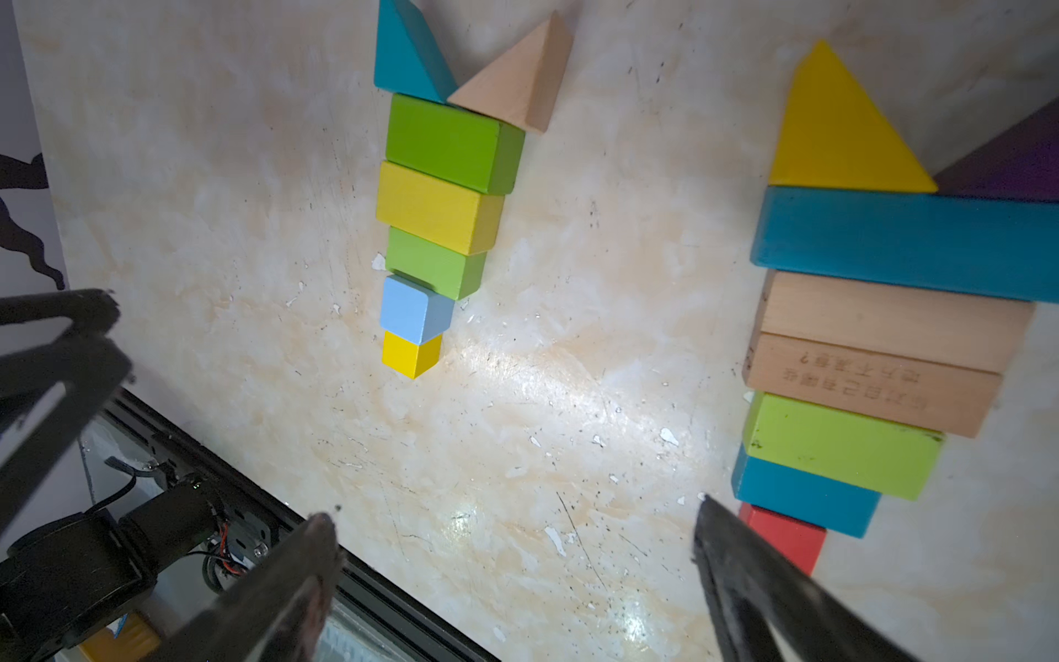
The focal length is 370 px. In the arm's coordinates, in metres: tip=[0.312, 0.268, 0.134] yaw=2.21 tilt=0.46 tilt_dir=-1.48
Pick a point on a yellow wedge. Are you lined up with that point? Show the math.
Yellow wedge: pixel (839, 126)
Spot straight below the gripper: (606, 371)
Gap right in the image ≈ 0.077 m
Gap up in the image ≈ 0.101 m
Image right, in the arm's axes = (cos(yaw), sin(yaw)) = (cos(2.21), sin(2.21)) = (-0.597, 0.803)
Image up, in the arm's axes = (-sin(yaw), cos(yaw)) = (-0.803, -0.597)
Move = gap right × image right + gap up × image up = 0.077 × (-0.597, 0.803) + 0.101 × (-0.803, -0.597) = (-0.127, 0.002) m
Target = tip + move = (0.312, 0.268) + (-0.127, 0.002) = (0.185, 0.270) m
Length of the move = √((-0.127)² + 0.002²) = 0.127 m
Lined up (within 0.02 m)? 0.127 ≥ 0.02, so no
